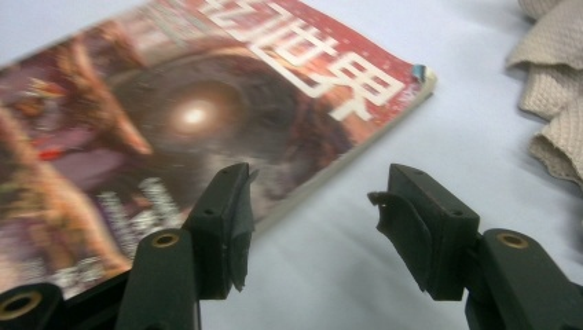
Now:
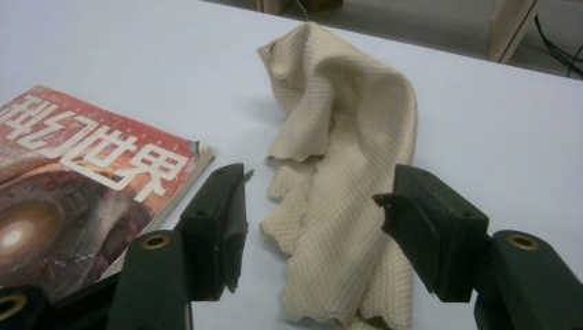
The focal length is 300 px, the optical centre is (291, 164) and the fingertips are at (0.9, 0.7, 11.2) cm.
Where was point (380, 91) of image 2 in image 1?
out of view
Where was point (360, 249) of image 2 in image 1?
out of view
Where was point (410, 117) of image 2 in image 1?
out of view
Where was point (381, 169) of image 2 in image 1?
out of view
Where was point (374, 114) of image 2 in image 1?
out of view
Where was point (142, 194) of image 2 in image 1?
[340, 112]
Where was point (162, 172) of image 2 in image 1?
[368, 92]
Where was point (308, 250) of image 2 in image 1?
out of view
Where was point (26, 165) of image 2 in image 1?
[215, 43]
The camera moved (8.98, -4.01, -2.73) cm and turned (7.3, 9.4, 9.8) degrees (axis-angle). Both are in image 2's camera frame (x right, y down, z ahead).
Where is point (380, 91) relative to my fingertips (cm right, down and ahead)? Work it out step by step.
Same point in image 1: out of view, so can't triangulate
Depth by eye ≈ 17.9 cm
Right of the camera = (x − centre x) × depth ÷ focal length = (380 − 291) × 17.9 ÷ 300 = 5.3 cm
Down from the camera = (y − centre y) × depth ÷ focal length = (91 − 164) × 17.9 ÷ 300 = -4.4 cm
Offset = (right, down, depth) − fingertips = (5.3, -4.4, 17.9) − (0.9, 0.7, 11.2) = (4.4, -5.1, 6.7) cm
Between the fingers? no
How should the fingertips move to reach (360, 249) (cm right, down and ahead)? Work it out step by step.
Same point in image 1: out of view, so can't triangulate
Depth by eye ≈ 14.4 cm
Right of the camera = (x − centre x) × depth ÷ focal length = (360 − 291) × 14.4 ÷ 300 = 3.3 cm
Down from the camera = (y − centre y) × depth ÷ focal length = (249 − 164) × 14.4 ÷ 300 = 4.1 cm
Offset = (right, down, depth) − fingertips = (3.3, 4.1, 14.4) − (0.9, 0.7, 11.2) = (2.4, 3.4, 3.2) cm
Between the fingers? no
